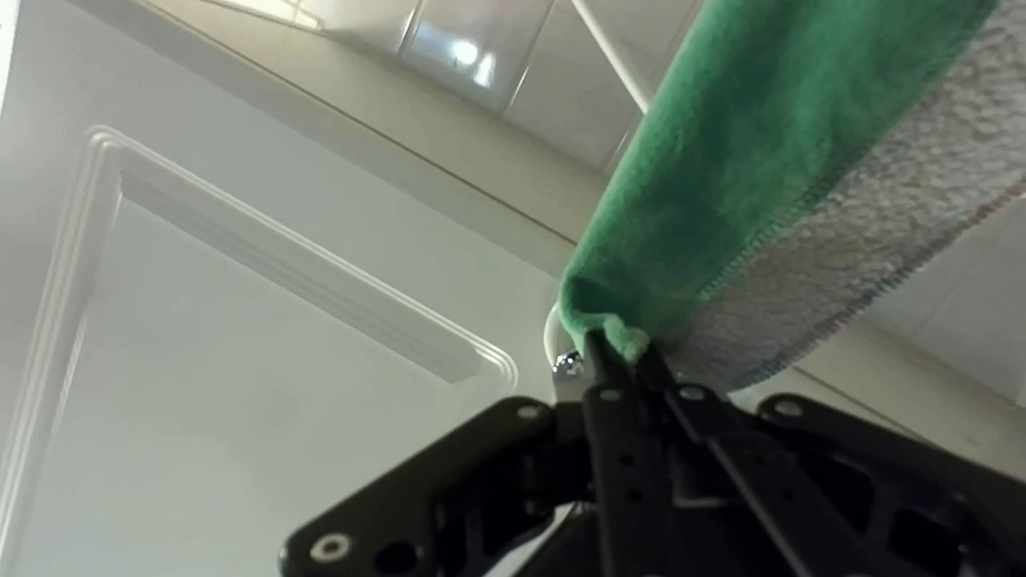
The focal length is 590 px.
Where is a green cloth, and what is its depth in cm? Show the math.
Position in the image: (799, 74)
Edge pixels: (672, 65), (820, 205)
Span in pixels = √((820 - 672)² + (205 - 65)²) = 204 px
Physical span ≈ 4.8 cm
Depth = focal length · physical span / span in pixels = 590 · 4.8 / 204 = 13.9 cm
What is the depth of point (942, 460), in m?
0.102
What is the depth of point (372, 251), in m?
0.290
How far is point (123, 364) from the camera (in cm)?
33.4
